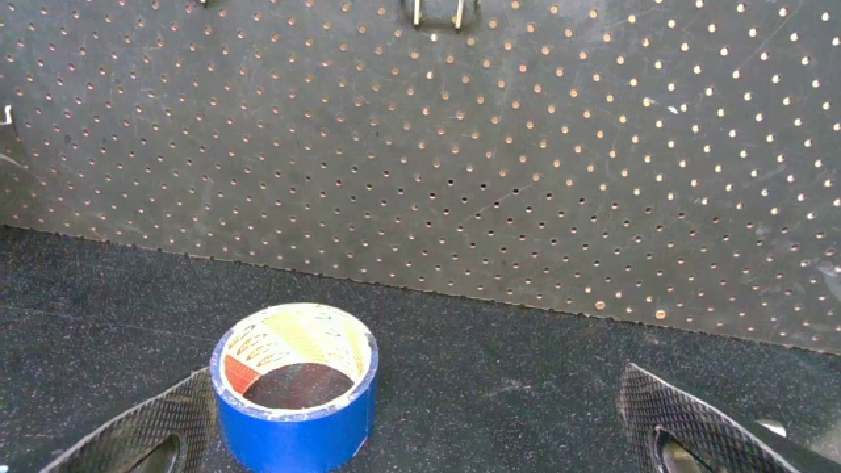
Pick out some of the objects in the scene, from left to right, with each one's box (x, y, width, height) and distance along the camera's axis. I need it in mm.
- black pegboard: [0, 0, 841, 352], 311 mm
- blue tape roll: [210, 304, 168, 168], 220 mm

